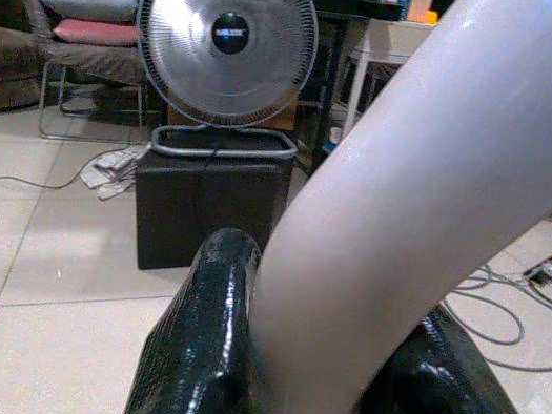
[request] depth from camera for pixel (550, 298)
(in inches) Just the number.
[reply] 47.5
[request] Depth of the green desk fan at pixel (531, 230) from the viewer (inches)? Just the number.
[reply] Not in frame
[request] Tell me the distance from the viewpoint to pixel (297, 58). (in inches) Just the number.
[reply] 40.5
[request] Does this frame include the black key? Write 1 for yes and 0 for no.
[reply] 0
